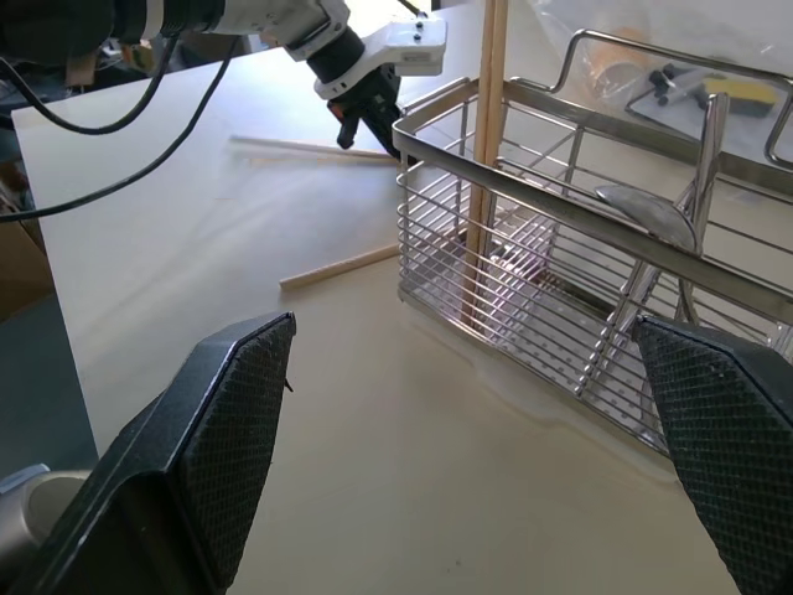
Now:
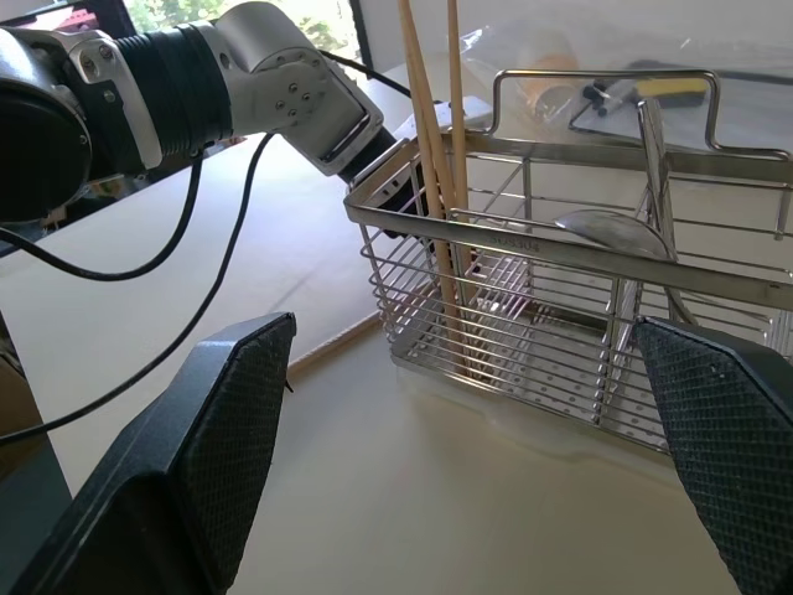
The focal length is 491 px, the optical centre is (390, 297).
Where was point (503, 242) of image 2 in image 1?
[541, 202]
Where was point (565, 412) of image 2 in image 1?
[552, 378]
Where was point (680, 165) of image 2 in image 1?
[731, 168]
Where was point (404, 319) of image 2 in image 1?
[421, 256]
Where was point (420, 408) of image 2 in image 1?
[416, 345]
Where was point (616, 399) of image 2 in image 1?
[603, 376]
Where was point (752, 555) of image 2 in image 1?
on the gripper
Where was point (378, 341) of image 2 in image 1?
[386, 271]
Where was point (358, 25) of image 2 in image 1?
out of view
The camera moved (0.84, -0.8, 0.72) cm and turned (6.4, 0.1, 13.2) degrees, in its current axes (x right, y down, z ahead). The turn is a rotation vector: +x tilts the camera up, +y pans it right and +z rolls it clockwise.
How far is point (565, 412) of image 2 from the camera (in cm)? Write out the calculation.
Match in image 1: (552, 378)
Lens distortion: small
With the camera's turn undone = (552, 378) rotated by (-6.4, -0.1, -13.2) degrees = (575, 395)
Shift in y = 395 - 412 = -17 px
Pixels from centre = 395 - 297 = 98 px
Depth = (focal length × move down - pixels from centre × move ahead) / shift = (491 × (-0.8) - 98 × 0.72) / (-17) = (-392.8 - 70.56) / (-17) = -463.36 / (-17) = 27.3 cm
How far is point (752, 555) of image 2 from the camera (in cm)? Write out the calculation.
Match in image 1: it moves with the camera, so can't triangulate
Depth ≈ 6.7 cm
